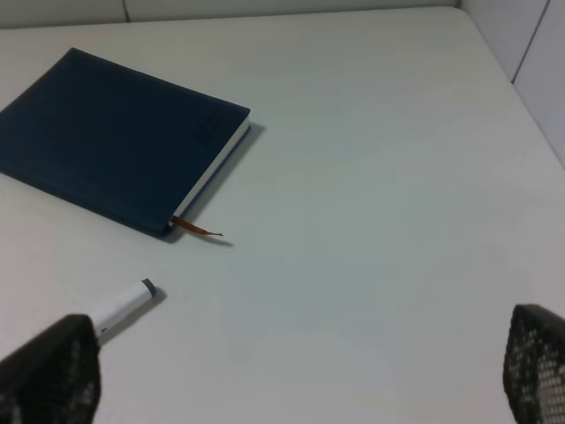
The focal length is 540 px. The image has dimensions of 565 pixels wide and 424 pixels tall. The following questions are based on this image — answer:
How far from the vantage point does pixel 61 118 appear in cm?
50.9

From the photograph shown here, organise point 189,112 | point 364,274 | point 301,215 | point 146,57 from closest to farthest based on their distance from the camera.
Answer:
point 364,274, point 301,215, point 189,112, point 146,57

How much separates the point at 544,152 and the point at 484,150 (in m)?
0.06

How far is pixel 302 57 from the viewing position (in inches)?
24.17

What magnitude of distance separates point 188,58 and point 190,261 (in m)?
0.27

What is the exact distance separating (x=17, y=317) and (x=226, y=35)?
39.3 centimetres

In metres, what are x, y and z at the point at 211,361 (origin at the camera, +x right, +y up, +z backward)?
(-0.051, -0.105, -0.380)

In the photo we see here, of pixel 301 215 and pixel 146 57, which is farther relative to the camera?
pixel 146 57

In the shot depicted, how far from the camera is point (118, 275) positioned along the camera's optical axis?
0.42m

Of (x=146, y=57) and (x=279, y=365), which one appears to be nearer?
(x=279, y=365)

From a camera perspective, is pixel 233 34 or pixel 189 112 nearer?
pixel 189 112

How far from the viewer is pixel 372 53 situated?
0.62 metres

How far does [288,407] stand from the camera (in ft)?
1.18

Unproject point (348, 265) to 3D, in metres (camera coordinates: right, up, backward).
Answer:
(0.052, -0.043, -0.435)

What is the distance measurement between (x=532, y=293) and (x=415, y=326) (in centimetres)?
10.0

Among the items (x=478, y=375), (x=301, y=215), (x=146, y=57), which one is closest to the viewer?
(x=478, y=375)

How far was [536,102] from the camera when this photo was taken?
55.0 cm

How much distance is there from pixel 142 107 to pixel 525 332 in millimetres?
467

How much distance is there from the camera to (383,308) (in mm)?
410

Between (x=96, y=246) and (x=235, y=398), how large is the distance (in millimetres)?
173

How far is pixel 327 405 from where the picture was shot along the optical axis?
36.2cm

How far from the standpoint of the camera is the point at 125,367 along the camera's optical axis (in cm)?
37.6

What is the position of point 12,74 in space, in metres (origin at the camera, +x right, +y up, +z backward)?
(-0.288, 0.147, -0.577)
